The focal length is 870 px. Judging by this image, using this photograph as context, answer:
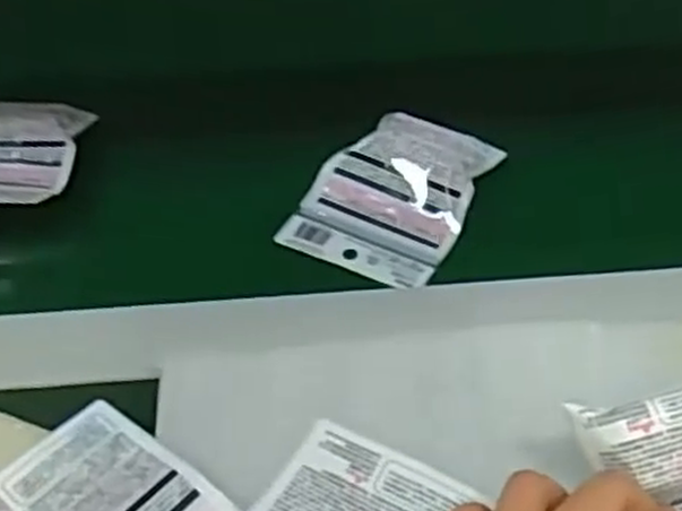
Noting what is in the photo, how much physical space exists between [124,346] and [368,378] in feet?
0.405

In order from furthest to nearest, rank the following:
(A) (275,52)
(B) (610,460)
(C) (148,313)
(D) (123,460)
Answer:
(A) (275,52), (C) (148,313), (D) (123,460), (B) (610,460)

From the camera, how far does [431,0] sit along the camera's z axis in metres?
0.761

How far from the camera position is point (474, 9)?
0.767m

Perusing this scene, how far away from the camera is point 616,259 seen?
2.505ft

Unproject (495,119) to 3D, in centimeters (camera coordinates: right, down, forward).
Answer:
(14.1, -12.4, 78.9)

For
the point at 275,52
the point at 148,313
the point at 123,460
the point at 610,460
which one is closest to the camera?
the point at 610,460

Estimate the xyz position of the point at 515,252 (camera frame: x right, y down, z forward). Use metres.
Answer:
(0.156, -0.003, 0.773)

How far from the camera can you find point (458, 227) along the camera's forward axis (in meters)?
0.523

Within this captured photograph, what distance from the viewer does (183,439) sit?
40.9 cm

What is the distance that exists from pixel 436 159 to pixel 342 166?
0.059 meters

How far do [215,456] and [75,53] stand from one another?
394 millimetres

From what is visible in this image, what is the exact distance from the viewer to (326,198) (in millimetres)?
550

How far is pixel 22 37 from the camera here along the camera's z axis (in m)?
0.672

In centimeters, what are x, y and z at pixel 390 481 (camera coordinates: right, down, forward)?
(2.2, 10.1, 38.9)

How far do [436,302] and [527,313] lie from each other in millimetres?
48

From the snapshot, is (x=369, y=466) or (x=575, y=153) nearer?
(x=369, y=466)

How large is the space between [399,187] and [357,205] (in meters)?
0.028

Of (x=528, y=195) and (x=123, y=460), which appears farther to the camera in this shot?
(x=528, y=195)

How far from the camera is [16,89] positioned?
2.267ft

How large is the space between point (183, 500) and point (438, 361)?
0.139 m

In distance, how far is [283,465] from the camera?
396mm

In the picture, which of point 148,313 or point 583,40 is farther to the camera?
point 583,40
